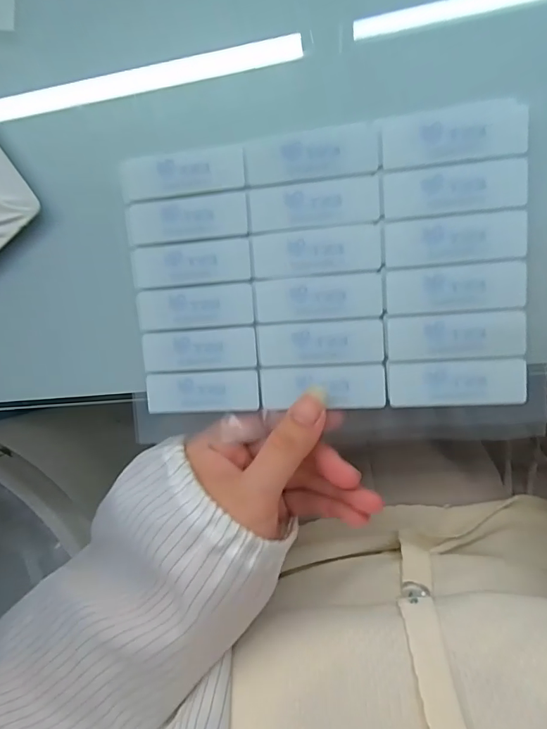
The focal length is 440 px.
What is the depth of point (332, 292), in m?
0.207
